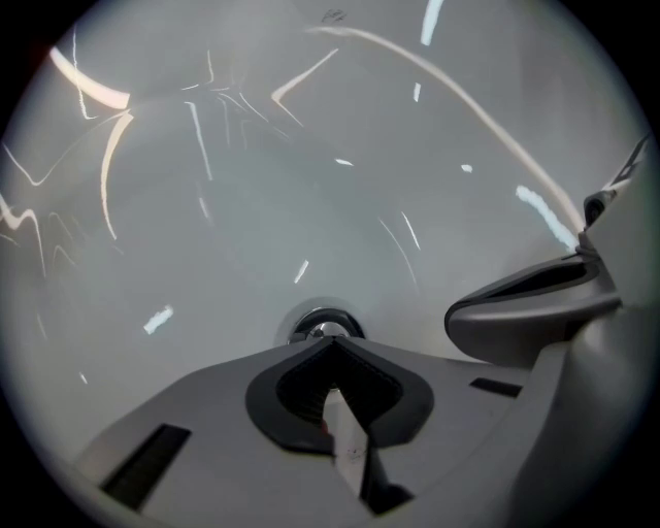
* **viewer distance to point <302, 171>:** 15.9 centimetres
* **line length point <302, 171> to point <218, 169>:** 9.6 centimetres
* **Distance (point <230, 177>, point <229, 227>):** 6.2 centimetres
* **foreground pick, point <229, 227> vs point <418, 337>:** point <229, 227>
